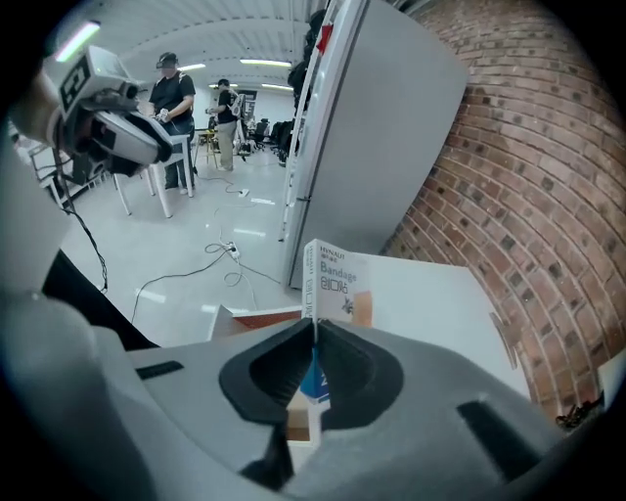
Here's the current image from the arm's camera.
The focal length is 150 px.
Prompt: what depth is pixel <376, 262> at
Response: 29.8 centimetres

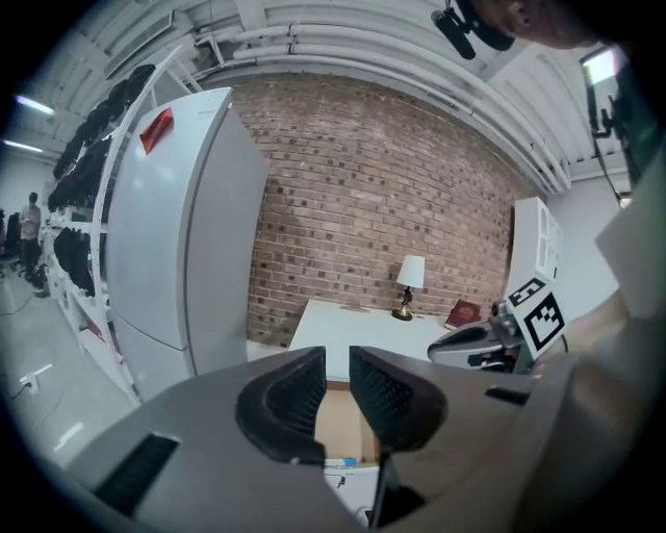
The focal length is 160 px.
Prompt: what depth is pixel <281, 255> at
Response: 93.3 centimetres

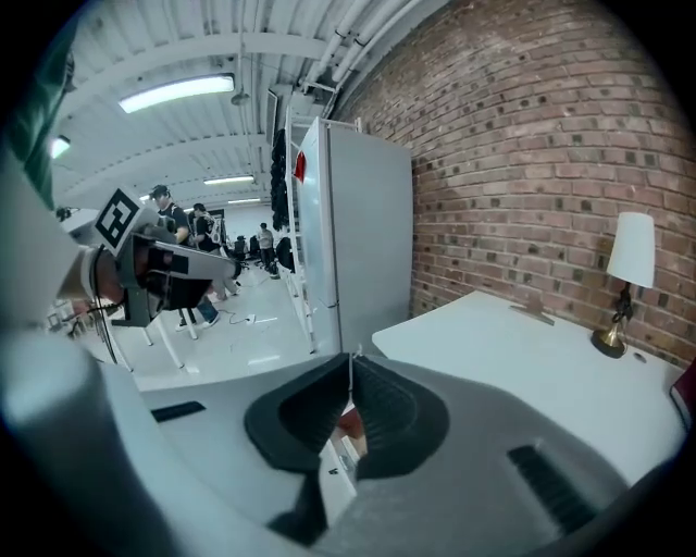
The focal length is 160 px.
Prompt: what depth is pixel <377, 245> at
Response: 81.0 centimetres

